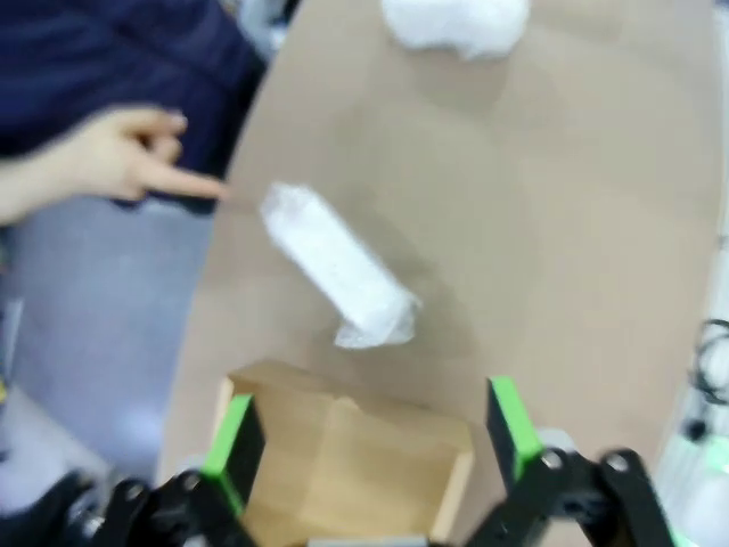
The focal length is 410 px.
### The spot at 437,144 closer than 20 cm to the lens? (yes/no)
no

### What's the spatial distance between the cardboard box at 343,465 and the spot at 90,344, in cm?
approx. 174.2 cm

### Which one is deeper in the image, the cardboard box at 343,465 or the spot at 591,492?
the cardboard box at 343,465

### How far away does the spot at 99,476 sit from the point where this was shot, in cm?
approx. 160.9 cm

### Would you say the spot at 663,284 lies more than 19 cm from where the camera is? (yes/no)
yes

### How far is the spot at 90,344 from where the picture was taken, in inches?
approx. 63.8 in

